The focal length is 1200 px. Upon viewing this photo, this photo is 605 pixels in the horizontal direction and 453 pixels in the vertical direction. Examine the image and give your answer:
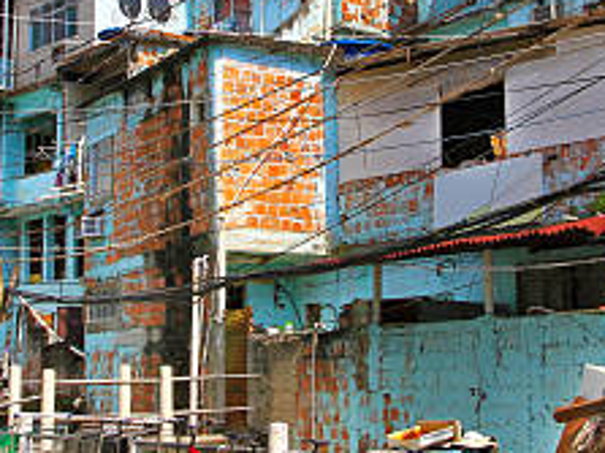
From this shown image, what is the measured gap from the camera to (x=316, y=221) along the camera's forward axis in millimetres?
23266

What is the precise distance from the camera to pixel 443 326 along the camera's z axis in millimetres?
16375

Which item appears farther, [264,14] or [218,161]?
[264,14]

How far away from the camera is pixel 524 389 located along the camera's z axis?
15.4 meters

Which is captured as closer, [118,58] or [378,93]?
[378,93]

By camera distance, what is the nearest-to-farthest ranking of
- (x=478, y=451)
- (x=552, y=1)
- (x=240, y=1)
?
(x=478, y=451) → (x=552, y=1) → (x=240, y=1)

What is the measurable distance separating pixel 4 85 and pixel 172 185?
45.5ft

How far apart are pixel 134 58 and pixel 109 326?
19.3 feet

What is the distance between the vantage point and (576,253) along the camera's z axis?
60.8 feet

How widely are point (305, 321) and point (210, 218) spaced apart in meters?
2.61

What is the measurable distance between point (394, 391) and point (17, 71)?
21.9 meters

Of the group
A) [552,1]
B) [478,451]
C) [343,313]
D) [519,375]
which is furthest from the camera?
[552,1]

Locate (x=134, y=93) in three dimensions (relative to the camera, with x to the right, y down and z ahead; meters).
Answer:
(-3.62, -2.87, 25.68)

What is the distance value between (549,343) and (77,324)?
18010 millimetres

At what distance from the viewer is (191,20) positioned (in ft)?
111

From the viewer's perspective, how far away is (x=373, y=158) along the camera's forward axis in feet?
72.2

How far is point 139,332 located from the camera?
24.4 meters

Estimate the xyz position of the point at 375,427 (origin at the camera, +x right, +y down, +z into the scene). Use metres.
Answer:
(1.04, 2.85, 17.29)

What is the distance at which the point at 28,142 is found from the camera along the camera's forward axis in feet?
117

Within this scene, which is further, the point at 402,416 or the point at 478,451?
the point at 402,416

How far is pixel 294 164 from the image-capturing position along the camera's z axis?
23.2m

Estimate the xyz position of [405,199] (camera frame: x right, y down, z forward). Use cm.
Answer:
(183, -49, 2138)

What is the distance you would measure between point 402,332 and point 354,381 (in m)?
1.20
